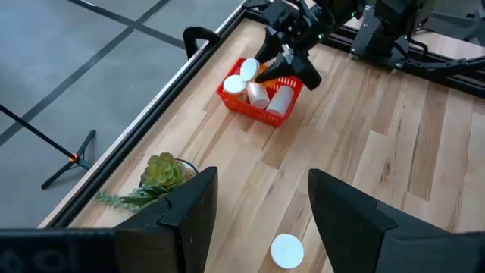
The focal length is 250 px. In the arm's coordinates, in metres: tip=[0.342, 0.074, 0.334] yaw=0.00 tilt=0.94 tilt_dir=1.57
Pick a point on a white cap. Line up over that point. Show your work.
White cap: at (286, 246)
Spot straight below the gripper: (250, 267)
Offset right in the picture: about 0.049 m
Offset up in the picture: about 0.021 m
Picture right, in the arm's axes = (cos(yaw), sin(yaw)) = (cos(0.00), sin(0.00)) = (1.000, 0.000)
Picture up, in the arm's axes = (-sin(yaw), cos(yaw)) = (0.000, 1.000)
Move = offset right * picture right + offset up * picture up = 0.049 * (1.000, 0.000) + 0.021 * (0.000, 1.000) = (0.049, 0.021) m
Goal = tip + move = (0.342, 0.074) + (0.049, 0.021) = (0.391, 0.095) m
Distance to move = sqrt(0.049^2 + 0.021^2) = 0.053 m
Already lined up (within 0.02 m)? 0.053 >= 0.02, so no
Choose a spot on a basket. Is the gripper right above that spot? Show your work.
Basket: at (238, 105)
Spot straight below the gripper: (250, 267)
Offset right in the picture: about -0.022 m
Offset up in the picture: about 0.289 m
Picture right, in the arm's axes = (cos(yaw), sin(yaw)) = (cos(0.00), sin(0.00)) = (1.000, 0.000)
Picture up, in the arm's axes = (-sin(yaw), cos(yaw)) = (0.000, 1.000)
Move = offset right * picture right + offset up * picture up = -0.022 * (1.000, 0.000) + 0.289 * (0.000, 1.000) = (-0.022, 0.289) m
Goal = tip + move = (0.342, 0.074) + (-0.022, 0.289) = (0.320, 0.363) m
Distance to move = sqrt((-0.022)^2 + 0.289^2) = 0.290 m
Lined up (within 0.02 m)? 0.290 >= 0.02, so no
